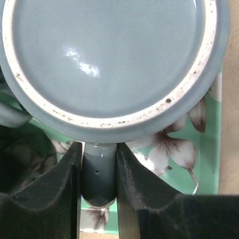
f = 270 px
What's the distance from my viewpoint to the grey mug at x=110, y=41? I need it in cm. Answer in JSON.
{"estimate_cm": 11}
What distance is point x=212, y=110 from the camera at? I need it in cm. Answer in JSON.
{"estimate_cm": 19}
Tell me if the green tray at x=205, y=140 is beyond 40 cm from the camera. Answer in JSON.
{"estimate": false}
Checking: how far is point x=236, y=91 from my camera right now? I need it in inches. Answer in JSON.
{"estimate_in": 8}
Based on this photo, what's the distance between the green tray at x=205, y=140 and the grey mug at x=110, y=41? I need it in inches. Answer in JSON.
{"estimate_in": 5}
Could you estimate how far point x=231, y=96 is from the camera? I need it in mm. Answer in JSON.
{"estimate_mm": 202}
